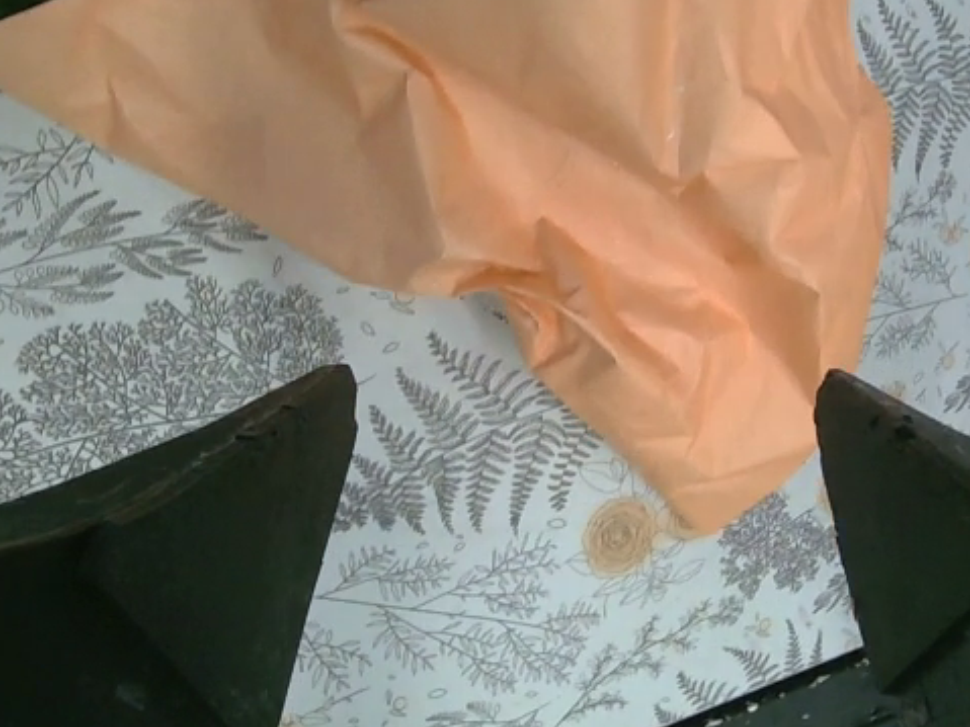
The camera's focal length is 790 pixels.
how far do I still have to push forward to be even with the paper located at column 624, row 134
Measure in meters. 0.099 meters
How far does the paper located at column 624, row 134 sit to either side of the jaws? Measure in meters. right: 0.011 meters
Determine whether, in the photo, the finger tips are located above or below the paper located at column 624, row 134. below
